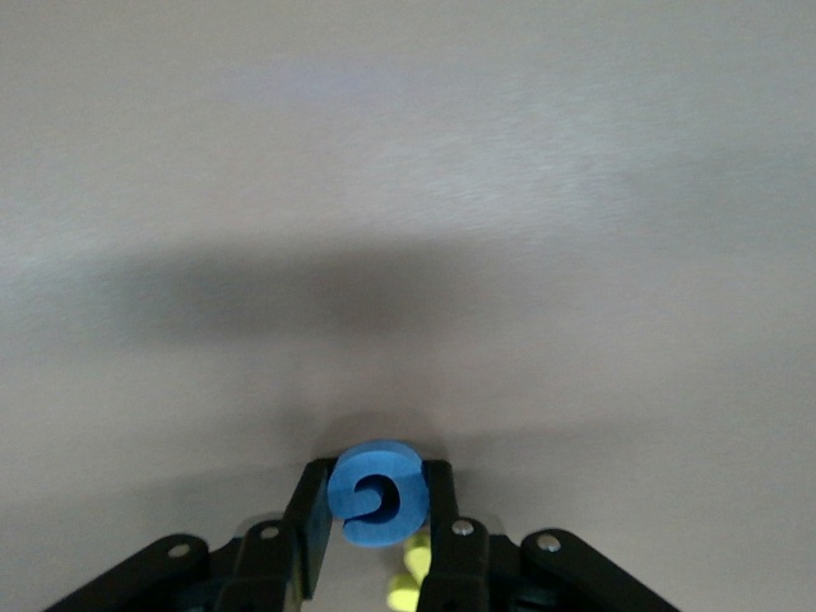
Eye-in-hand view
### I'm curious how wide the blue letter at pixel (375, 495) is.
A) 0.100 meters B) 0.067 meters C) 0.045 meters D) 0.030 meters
D

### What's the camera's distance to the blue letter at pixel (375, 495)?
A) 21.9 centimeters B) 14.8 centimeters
B

